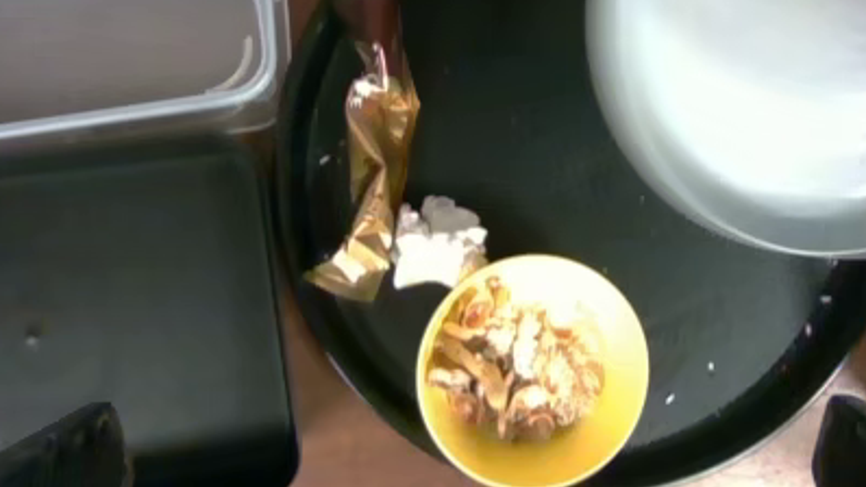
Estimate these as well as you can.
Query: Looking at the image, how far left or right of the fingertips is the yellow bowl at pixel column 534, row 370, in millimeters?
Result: 31 right
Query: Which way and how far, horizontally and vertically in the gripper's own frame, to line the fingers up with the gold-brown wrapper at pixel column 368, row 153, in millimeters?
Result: 56 left; 72 down
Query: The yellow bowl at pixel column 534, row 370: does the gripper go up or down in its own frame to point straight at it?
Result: down
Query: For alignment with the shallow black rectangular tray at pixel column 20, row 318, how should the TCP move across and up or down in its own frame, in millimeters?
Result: 239 left; 149 down
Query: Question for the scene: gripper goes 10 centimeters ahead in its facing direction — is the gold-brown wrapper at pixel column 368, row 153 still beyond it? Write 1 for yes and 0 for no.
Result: 1
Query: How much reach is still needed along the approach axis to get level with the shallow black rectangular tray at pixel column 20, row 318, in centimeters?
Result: 22.7
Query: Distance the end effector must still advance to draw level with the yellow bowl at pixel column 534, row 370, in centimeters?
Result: 23.1
